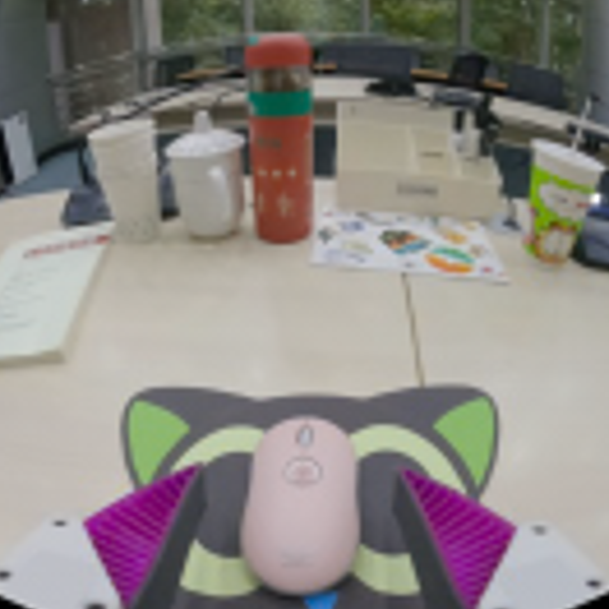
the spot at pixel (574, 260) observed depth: 428 mm
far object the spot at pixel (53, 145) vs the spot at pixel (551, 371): The spot at pixel (53, 145)
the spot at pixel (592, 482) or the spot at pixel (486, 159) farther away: The spot at pixel (486, 159)
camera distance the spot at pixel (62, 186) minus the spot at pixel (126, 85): -1217 mm
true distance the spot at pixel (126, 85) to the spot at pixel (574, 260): 5192 mm
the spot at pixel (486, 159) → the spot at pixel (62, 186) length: 3416 mm
